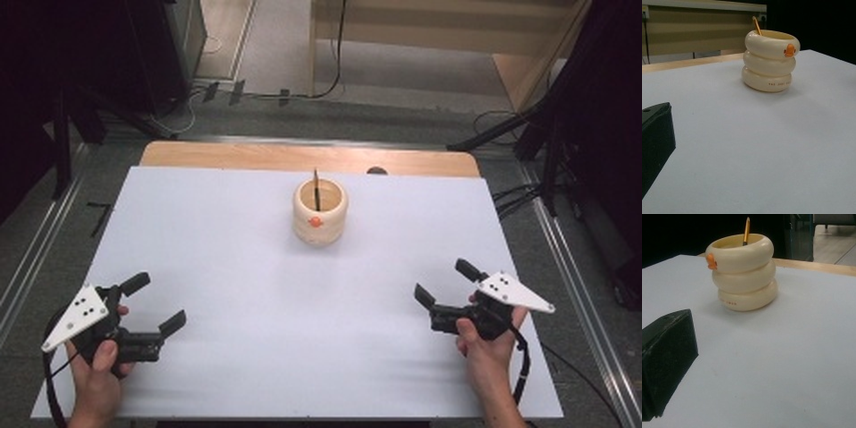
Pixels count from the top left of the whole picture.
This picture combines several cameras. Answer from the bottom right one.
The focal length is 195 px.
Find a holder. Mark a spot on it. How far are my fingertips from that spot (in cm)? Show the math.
Where the fingertips would meet: pixel (793, 332), depth ~ 11.2 cm
Holder: pixel (742, 277), depth ~ 27.4 cm
Ahead = object depth - fingertip depth = 27.4 - 11.2 = 16.2 cm
Right of the fingertips ~ -5.9 cm
Down from the fingertips ~ -6.7 cm
Total distance = sqrt(ahead**2 + right**2 + down**2) = sqrt(16.2**2 + (-5.9)**2 + (-6.7)**2) = 18.5 cm
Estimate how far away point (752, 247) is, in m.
0.26
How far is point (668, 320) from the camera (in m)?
0.07
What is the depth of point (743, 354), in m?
0.23
